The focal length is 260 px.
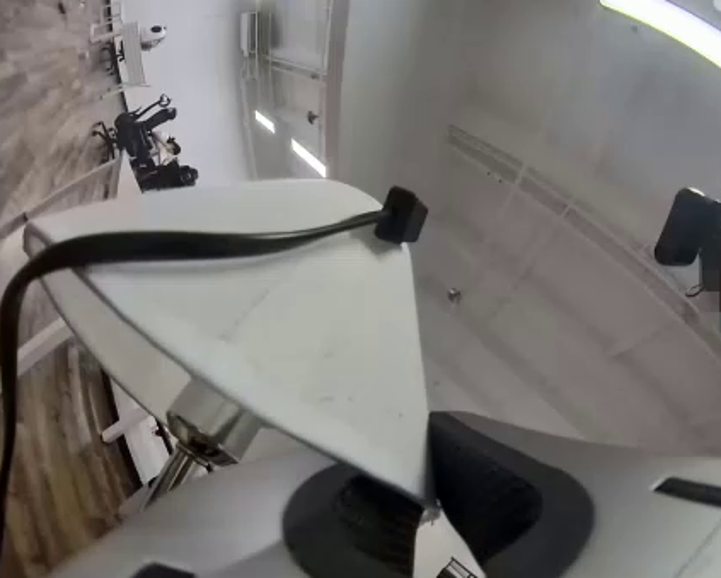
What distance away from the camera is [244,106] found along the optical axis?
564.4 centimetres

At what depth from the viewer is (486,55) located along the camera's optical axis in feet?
5.167

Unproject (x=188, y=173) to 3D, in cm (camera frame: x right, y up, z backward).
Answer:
(-242.9, 156.2, -320.2)

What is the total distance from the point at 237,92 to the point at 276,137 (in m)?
1.683

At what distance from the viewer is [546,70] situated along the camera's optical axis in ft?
4.190

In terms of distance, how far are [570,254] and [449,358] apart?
10.204 feet

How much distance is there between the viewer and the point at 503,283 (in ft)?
9.334

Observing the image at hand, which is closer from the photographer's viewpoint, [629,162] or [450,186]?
[629,162]

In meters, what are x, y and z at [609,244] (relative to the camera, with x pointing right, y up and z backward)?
(1.972, 0.371, -1.459)

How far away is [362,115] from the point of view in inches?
69.57

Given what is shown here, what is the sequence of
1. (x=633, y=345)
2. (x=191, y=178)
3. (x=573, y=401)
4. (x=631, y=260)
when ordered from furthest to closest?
(x=191, y=178), (x=573, y=401), (x=633, y=345), (x=631, y=260)

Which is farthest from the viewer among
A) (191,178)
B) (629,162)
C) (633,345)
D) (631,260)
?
(191,178)

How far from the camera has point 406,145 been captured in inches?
85.89

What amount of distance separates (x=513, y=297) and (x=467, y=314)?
3.033ft

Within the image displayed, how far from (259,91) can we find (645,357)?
8390mm

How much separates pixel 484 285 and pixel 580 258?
1.322 m

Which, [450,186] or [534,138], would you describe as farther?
[450,186]

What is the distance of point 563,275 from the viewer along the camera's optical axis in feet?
6.965

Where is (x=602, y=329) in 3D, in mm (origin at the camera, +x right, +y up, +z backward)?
(2511, -448, -1953)

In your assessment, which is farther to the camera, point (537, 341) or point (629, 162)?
point (537, 341)

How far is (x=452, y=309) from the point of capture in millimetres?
3887

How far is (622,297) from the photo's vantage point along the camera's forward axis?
5.413 ft

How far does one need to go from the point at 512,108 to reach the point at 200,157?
23.496ft
